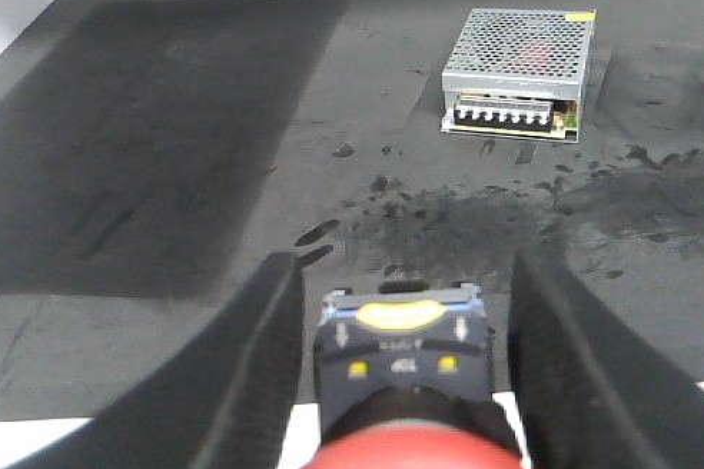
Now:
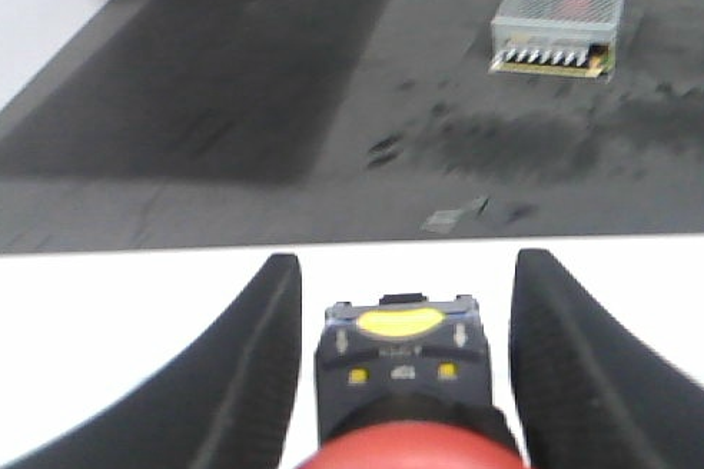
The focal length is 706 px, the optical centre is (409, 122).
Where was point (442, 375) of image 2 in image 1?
moved
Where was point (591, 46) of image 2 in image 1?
[555, 101]
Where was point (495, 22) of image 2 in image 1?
[447, 73]
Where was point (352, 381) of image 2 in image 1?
moved
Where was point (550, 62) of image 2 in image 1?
[509, 121]
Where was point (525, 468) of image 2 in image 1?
moved
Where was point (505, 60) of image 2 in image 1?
[458, 119]
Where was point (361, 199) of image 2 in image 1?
hidden
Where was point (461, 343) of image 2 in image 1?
moved
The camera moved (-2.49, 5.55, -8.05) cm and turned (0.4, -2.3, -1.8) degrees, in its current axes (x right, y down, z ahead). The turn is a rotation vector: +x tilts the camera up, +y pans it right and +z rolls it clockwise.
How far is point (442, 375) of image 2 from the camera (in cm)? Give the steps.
In image 1: it moved, so can't triangulate
Depth by eye: about 10.1 cm
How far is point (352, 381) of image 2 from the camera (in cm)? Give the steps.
In image 1: it moved, so can't triangulate
Depth by eye: about 10.1 cm
